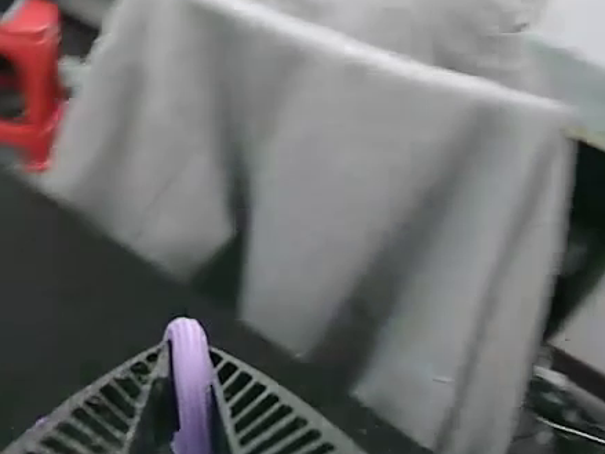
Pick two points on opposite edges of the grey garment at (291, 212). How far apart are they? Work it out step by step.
Physical size ≈ 59.4 cm
Opposite edges: (61, 131), (544, 303)
Apparent size = √((544 − 61)² + (303 − 131)²) = 513 px
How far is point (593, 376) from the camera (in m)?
1.765
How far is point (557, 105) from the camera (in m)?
0.615
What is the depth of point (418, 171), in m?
0.639
